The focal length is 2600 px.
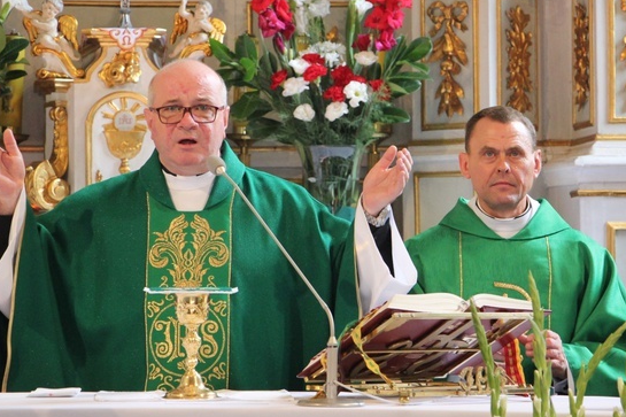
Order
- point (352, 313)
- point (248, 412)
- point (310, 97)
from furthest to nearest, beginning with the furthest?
1. point (310, 97)
2. point (352, 313)
3. point (248, 412)

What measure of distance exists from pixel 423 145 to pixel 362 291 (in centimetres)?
417

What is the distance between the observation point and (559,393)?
7707 mm

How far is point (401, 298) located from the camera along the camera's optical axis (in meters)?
6.05

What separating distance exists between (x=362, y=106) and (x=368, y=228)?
134 inches

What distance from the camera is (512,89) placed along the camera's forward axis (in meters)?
12.0

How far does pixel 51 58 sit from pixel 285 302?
11.3 feet

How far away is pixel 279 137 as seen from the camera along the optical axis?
36.9ft

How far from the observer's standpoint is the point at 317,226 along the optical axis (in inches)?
328

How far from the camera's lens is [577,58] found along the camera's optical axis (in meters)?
12.0

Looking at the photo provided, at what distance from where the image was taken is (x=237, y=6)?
12.5m

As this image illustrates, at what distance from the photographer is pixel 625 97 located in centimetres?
1168

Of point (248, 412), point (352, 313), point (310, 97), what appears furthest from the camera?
point (310, 97)

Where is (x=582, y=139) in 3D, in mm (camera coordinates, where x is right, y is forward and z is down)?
(1235, 11865, -315)

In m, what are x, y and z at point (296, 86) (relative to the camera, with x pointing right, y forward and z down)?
(-0.07, 10.66, -0.50)

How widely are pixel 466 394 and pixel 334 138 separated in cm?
487

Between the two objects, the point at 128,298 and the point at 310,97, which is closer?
the point at 128,298

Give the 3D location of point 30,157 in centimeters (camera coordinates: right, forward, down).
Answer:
(-132, 1219, -24)

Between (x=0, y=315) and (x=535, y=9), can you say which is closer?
(x=0, y=315)

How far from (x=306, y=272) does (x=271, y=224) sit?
0.26m

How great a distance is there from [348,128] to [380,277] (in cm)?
337

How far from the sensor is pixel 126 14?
1153 cm

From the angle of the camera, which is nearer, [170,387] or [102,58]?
[170,387]
